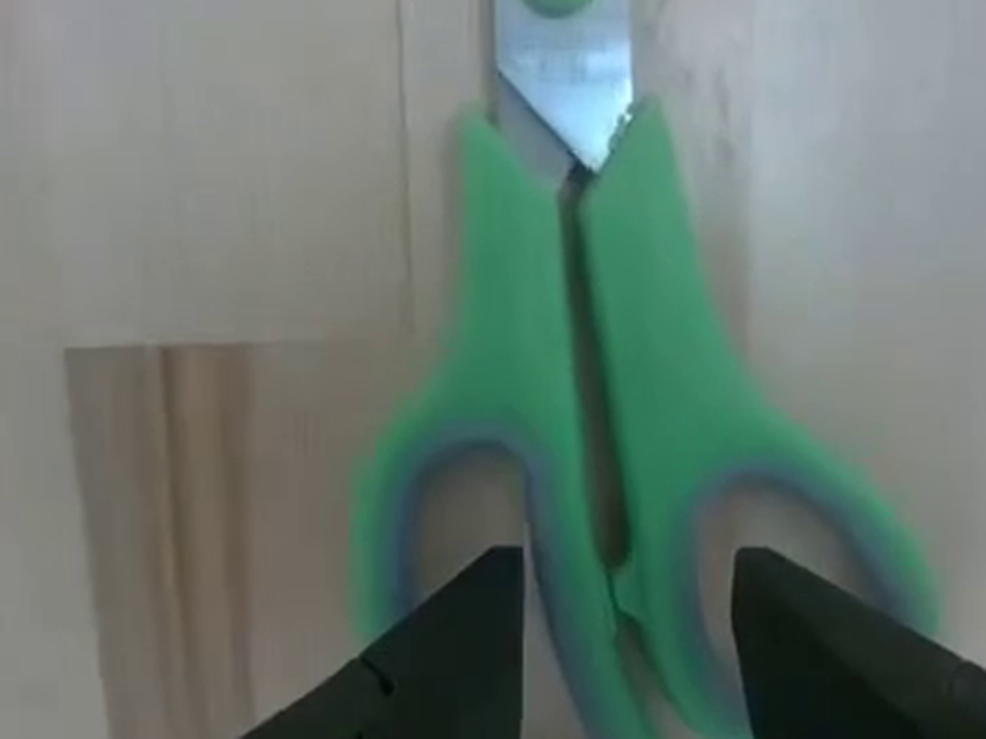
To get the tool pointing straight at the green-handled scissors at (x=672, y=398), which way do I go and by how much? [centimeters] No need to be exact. For a straight-on approach to the green-handled scissors at (x=672, y=398), shift the end effector 1 cm right and 2 cm up.
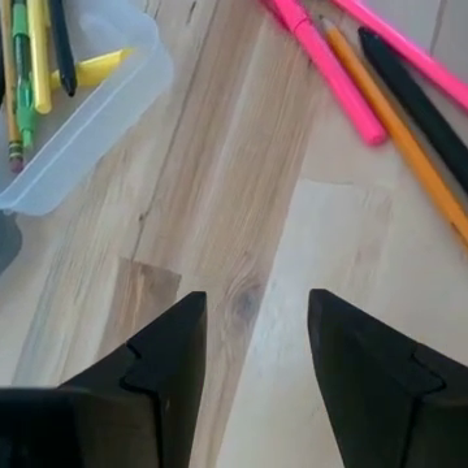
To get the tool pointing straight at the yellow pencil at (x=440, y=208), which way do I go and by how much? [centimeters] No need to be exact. For a straight-on approach to the yellow pencil at (x=440, y=208), shift the end effector 8 cm right and 1 cm up.
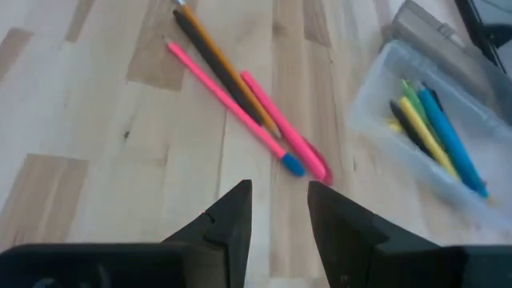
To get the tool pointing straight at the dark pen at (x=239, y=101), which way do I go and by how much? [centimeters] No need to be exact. For a straight-on approach to the dark pen at (x=239, y=101), shift the end effector 3 cm left and 1 cm up.
